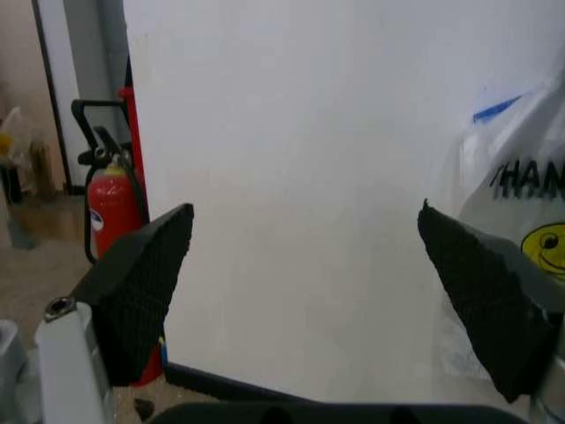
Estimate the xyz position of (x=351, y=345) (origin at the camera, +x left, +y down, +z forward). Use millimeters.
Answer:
(-146, 201, 580)

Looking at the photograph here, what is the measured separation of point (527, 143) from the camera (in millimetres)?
404

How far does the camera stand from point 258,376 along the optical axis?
661mm

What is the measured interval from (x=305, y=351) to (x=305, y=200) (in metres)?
0.248

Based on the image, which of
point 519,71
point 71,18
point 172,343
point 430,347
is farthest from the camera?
point 71,18

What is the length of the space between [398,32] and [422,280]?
320 mm

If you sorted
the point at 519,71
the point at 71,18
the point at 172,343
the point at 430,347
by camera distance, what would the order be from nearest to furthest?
the point at 519,71, the point at 430,347, the point at 172,343, the point at 71,18

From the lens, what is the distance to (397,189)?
0.495m

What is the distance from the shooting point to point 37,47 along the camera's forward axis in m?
2.470

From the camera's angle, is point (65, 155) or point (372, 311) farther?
point (65, 155)

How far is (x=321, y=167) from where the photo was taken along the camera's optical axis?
1.720 feet

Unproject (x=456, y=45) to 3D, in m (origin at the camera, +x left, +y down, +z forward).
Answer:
(-0.268, -0.190, 0.430)

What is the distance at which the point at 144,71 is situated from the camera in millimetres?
584

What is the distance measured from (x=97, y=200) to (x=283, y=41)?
1.628 feet

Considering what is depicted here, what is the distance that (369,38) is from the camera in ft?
1.510

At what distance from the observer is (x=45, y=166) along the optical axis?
8.449 feet

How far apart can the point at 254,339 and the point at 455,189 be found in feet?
1.491

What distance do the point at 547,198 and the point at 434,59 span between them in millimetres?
221

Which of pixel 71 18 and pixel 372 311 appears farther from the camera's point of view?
pixel 71 18

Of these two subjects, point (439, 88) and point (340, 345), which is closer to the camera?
point (439, 88)

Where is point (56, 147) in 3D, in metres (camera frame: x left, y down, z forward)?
(2.009, -0.446, 2.550)

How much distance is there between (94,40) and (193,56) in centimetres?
279.2

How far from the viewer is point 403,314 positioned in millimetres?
538
